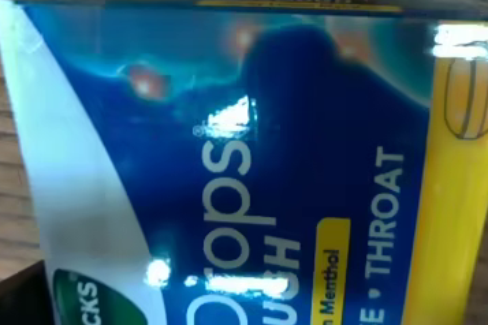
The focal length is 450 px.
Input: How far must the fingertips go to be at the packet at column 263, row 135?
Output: The packet is 0.045 m away.
